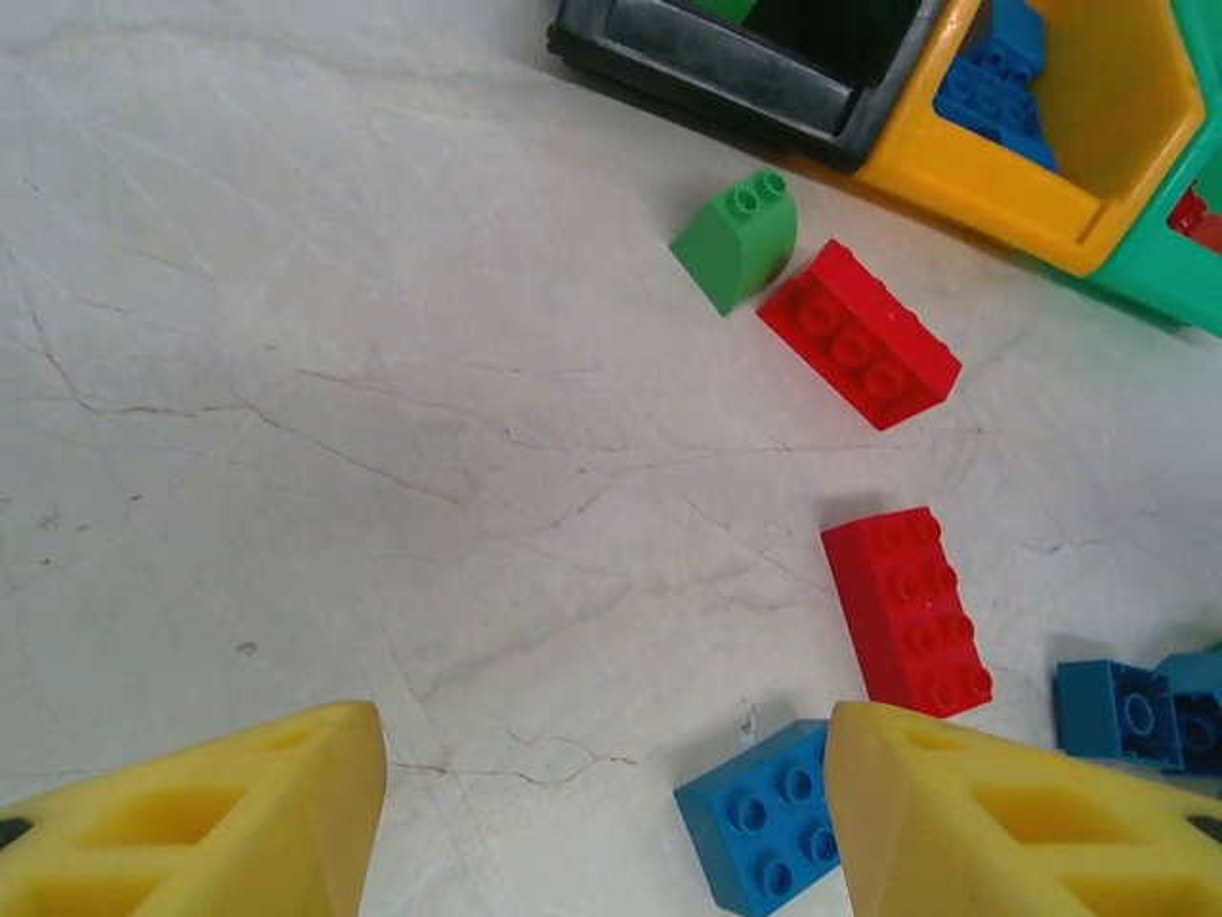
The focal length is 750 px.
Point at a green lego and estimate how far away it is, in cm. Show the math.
Position in the image: (736, 247)
Opposite edges: (694, 277), (792, 201)
Size in the image = √((792 - 694)² + (277 - 201)²) = 124 px
Real size ≈ 4.1 cm
Distance from the camera = focal length · real size / size in the image = 750 · 4.1 / 124 = 24.8 cm
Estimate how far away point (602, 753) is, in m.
0.20
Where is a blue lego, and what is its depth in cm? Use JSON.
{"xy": [1114, 707], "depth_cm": 24.5}
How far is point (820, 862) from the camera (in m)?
0.19
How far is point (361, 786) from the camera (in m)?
0.09
